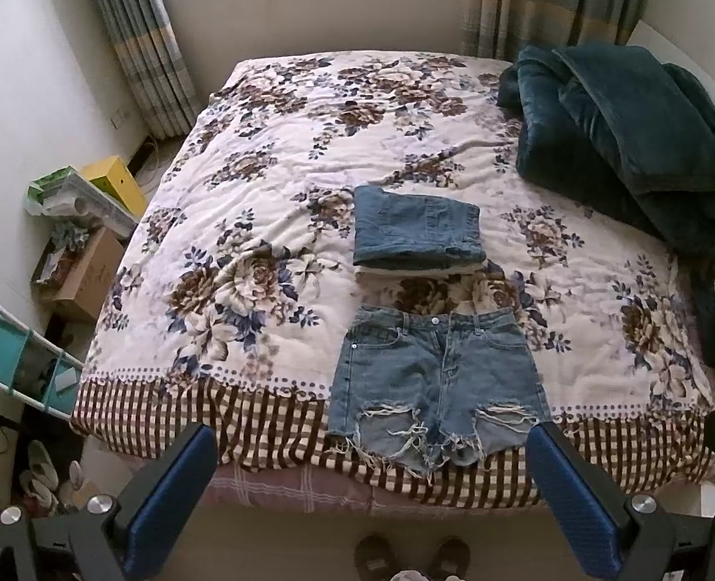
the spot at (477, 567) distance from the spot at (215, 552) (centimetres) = 87.5
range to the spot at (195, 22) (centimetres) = 160.9
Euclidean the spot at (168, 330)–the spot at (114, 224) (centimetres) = 115.2
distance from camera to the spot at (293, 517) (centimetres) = 103.0
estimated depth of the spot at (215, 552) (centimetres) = 96.6
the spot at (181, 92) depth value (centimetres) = 189.2
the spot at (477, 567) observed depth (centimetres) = 87.6
